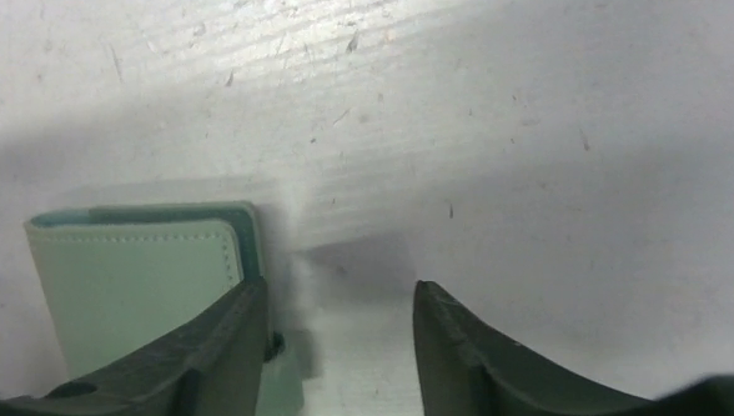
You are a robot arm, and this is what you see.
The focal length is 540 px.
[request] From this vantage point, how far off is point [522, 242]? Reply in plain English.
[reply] The depth is 0.152 meters.
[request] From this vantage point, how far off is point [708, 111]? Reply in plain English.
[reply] The depth is 0.134 meters.
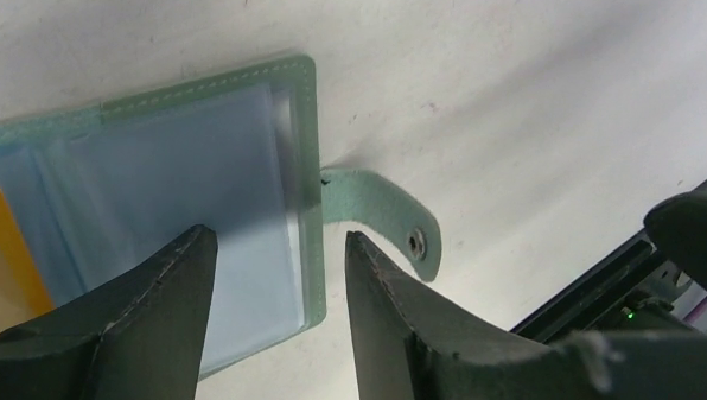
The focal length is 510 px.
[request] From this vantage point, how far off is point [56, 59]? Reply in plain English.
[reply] The depth is 0.107 meters.
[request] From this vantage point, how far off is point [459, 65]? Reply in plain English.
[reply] The depth is 0.183 meters.
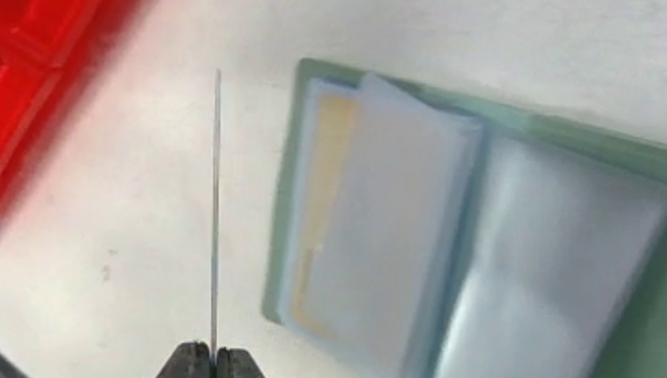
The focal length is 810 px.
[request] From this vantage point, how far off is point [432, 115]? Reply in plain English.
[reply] The depth is 0.265 meters.
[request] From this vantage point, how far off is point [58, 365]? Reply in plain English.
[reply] The depth is 0.507 meters.
